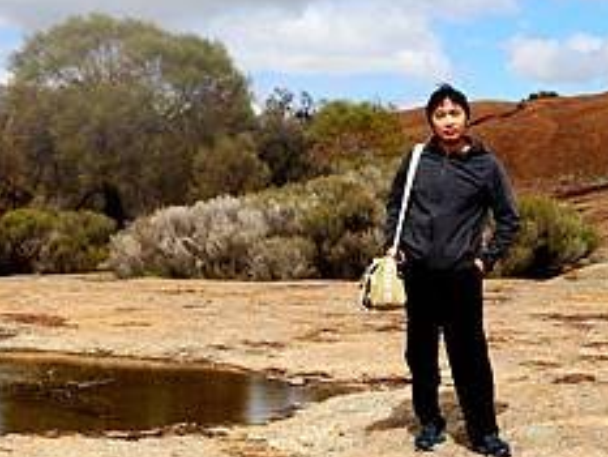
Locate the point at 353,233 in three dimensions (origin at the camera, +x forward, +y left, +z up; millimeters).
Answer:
(18331, -696, -66)

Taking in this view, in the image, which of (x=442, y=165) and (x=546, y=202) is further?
(x=546, y=202)

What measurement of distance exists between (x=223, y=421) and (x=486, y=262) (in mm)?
1789

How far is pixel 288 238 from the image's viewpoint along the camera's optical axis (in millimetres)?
18224

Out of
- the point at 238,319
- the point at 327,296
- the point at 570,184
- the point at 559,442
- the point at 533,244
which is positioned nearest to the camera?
the point at 559,442

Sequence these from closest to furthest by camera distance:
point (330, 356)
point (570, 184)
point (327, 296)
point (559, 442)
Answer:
point (559, 442) < point (330, 356) < point (327, 296) < point (570, 184)

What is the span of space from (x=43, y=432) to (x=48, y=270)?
46.3 ft

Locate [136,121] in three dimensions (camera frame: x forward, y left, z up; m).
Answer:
(26.53, 3.44, 2.20)

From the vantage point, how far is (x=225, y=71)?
27982 millimetres

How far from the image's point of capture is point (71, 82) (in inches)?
1082

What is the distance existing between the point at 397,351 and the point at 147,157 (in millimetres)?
17494

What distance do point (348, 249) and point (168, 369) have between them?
9314 mm

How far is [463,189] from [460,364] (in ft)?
2.69

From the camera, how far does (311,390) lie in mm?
8035

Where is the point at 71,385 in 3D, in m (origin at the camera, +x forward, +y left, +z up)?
(8.31, 1.47, -0.99)

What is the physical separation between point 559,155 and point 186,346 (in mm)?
33815

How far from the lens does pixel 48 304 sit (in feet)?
42.8

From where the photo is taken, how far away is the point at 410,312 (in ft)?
20.7

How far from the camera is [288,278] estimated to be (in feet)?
58.2

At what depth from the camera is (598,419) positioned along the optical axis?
6411 millimetres

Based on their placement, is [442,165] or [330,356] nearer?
[442,165]

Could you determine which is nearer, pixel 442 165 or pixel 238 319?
pixel 442 165

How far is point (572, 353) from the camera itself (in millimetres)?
9106
